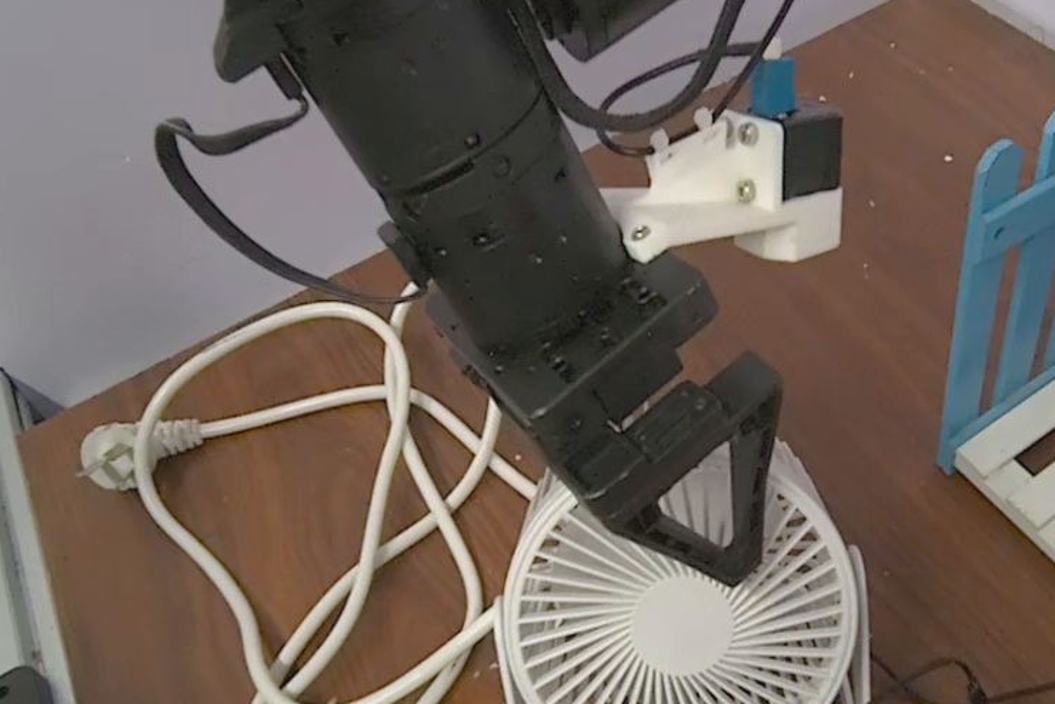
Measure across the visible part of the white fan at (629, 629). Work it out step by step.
Physical size ≈ 13.3 cm
Endpoints: (499, 653), (863, 589)
Apparent size = √((863 − 499)² + (653 − 589)²) = 370 px
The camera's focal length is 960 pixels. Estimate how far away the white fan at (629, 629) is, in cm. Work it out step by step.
Depth = focal length × physical size ÷ apparent size = 960 × 13.3 ÷ 370 = 34.5 cm
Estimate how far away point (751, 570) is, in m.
0.328
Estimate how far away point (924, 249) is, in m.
0.573
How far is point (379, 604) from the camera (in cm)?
46.9
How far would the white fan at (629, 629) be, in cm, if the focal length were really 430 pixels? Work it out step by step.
Depth = focal length × physical size ÷ apparent size = 430 × 13.3 ÷ 370 = 15.5 cm
